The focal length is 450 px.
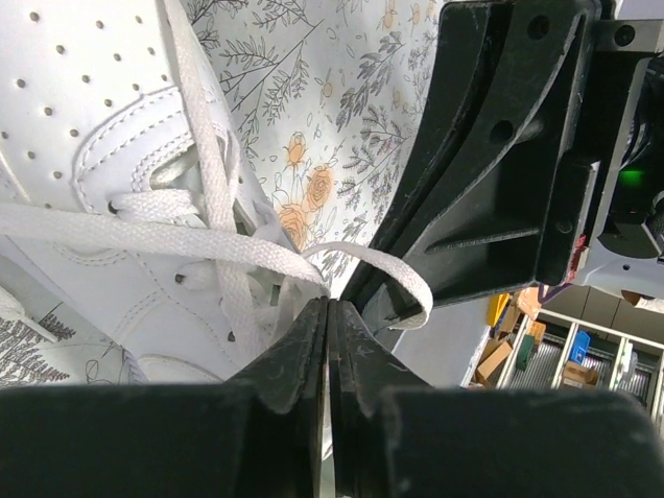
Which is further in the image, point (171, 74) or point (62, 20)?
point (171, 74)

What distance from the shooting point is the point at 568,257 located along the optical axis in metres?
0.166

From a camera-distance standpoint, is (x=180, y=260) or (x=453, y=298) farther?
(x=453, y=298)

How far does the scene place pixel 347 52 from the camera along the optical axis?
0.301 metres

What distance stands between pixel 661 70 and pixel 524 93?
0.091 meters

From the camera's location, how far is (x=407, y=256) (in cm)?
15.0

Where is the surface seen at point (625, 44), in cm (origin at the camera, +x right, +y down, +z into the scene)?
(9.3, -6.5, 14.0)

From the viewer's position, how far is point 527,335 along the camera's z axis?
4564 millimetres

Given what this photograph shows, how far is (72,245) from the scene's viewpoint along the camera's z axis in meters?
0.125

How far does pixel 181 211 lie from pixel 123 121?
27 mm

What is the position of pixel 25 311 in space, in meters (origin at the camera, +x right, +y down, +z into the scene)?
(-0.117, 0.024, 0.172)

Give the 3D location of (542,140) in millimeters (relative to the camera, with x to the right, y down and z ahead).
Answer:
(73, -38, 155)

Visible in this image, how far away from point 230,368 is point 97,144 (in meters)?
0.077

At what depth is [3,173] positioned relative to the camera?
112 millimetres

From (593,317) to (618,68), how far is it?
16.360ft

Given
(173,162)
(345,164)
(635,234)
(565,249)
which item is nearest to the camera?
(173,162)

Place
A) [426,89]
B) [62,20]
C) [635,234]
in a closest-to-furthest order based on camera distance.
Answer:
[62,20]
[635,234]
[426,89]

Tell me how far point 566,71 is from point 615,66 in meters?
0.020

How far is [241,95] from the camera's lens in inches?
9.22

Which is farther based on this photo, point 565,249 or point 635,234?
point 635,234

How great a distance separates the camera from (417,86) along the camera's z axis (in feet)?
1.309

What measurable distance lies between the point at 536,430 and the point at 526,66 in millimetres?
140

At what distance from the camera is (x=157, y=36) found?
0.414 ft
